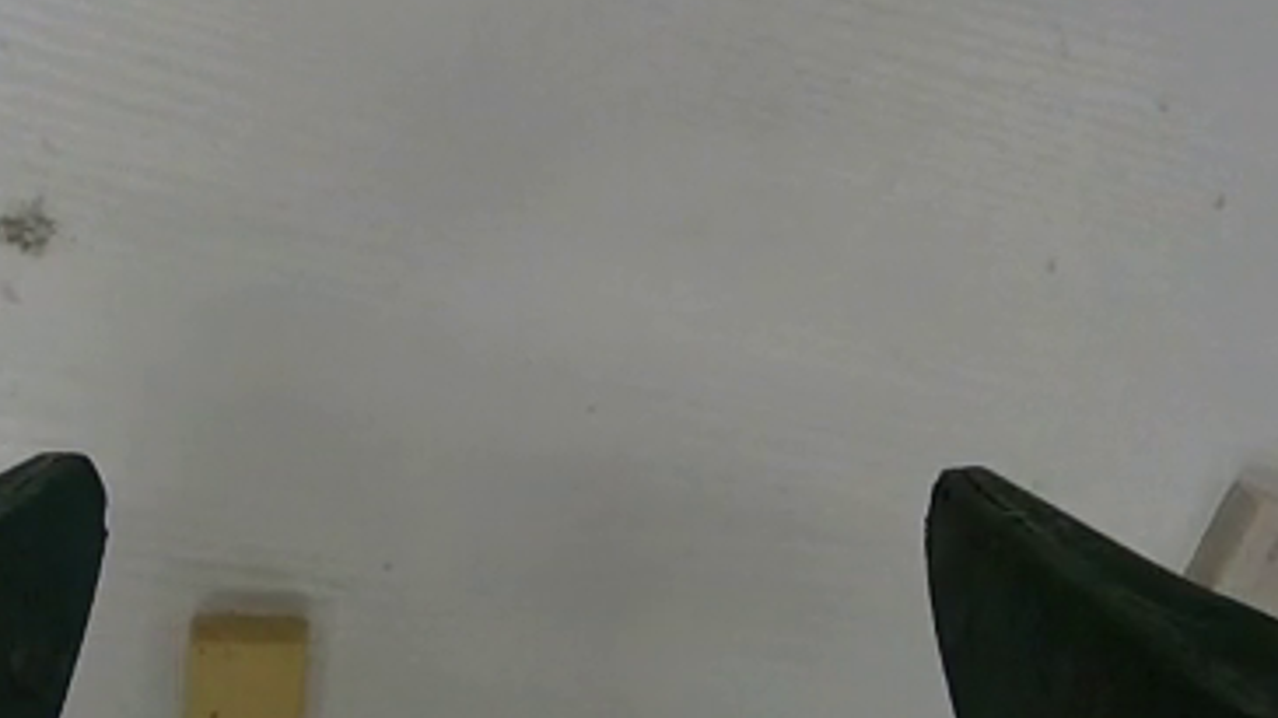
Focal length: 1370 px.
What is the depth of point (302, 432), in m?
0.25
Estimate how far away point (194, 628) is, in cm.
25.2
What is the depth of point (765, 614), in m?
0.28
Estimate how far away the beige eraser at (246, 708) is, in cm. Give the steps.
Real size: about 2.2 cm
Edges: (182, 705), (304, 711)
Size in the image = sqrt((304 - 182)^2 + (711 - 705)^2) = 122 px
Distance = focal length * real size / size in the image = 1370 * 2.2 / 122 = 24.7 cm
